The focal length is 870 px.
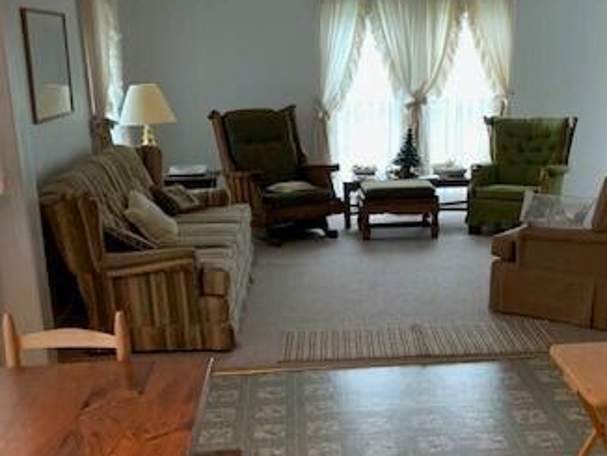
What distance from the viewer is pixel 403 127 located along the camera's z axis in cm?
863

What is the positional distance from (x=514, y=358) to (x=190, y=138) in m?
4.93

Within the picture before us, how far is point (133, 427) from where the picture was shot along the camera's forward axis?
198cm

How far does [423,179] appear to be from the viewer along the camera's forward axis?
780 cm

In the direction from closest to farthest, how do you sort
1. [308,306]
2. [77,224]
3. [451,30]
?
[77,224] < [308,306] < [451,30]

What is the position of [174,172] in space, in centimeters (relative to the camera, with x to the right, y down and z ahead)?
(-114, -49, 787)

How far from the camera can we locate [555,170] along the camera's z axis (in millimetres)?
7132

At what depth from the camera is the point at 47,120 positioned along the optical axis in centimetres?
530

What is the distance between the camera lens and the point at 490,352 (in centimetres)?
451

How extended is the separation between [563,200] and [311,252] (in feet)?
7.67

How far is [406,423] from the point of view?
370cm

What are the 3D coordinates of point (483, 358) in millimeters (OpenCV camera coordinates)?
(944, 683, 4453)

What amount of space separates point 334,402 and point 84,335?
67.2 inches

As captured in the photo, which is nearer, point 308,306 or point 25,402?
point 25,402

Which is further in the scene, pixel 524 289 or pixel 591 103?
pixel 591 103

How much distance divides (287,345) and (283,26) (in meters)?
4.46

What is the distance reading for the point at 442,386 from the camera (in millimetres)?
4109

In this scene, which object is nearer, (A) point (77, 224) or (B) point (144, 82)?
(A) point (77, 224)

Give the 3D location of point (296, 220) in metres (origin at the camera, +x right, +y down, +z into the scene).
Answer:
(-0.05, -0.06, 7.42)

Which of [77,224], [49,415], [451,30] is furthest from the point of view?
[451,30]

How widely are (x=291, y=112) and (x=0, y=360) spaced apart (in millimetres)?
4428

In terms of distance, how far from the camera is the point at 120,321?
95.0 inches

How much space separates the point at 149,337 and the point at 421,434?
1787 mm
